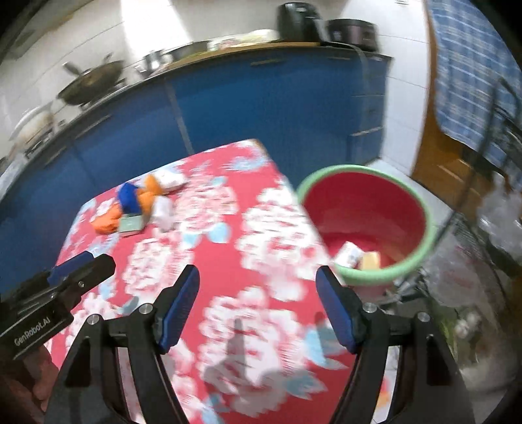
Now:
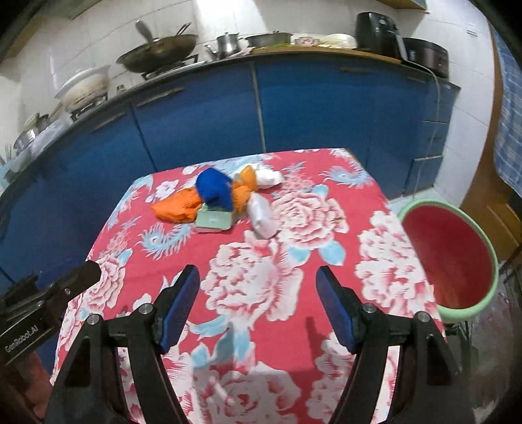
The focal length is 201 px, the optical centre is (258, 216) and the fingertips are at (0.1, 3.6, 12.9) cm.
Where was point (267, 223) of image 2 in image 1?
[163, 218]
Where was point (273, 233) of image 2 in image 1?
[169, 225]
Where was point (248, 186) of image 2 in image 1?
[153, 191]
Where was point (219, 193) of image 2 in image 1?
[128, 201]
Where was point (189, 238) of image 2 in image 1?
[118, 242]
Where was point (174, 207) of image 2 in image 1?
[104, 220]
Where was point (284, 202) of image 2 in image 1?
[185, 198]
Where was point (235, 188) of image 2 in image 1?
[139, 195]
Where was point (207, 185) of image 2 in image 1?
[121, 197]
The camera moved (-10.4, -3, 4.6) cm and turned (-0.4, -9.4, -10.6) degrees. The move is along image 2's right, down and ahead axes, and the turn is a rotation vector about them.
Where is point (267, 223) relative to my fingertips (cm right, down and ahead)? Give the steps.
Match in image 1: (163, 218)
Lens distortion: too large to triangulate
Estimated depth ≈ 25.1 cm
Right of the camera = (x - centre x) * depth / focal length = (267 - 258) * 25.1 / 201 = 1.1 cm
Down from the camera = (y - centre y) * depth / focal length = (223 - 216) * 25.1 / 201 = 0.9 cm
From the fingertips = (right, down, depth) - fingertips = (1.1, 0.9, 25.1) - (0.1, 3.6, 12.9) = (1.0, -2.7, 12.2) cm
Is that point where the fingertips would close? no
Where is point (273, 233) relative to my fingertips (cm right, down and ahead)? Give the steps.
Match in image 1: (169, 225)
Lens distortion: too large to triangulate
Estimated depth ≈ 26.0 cm
Right of the camera = (x - centre x) * depth / focal length = (273 - 258) * 26.0 / 201 = 1.9 cm
Down from the camera = (y - centre y) * depth / focal length = (233 - 216) * 26.0 / 201 = 2.2 cm
From the fingertips = (right, down, depth) - fingertips = (1.9, 2.2, 26.0) - (0.1, 3.6, 12.9) = (1.8, -1.4, 13.1) cm
Is that point where the fingertips would close? no
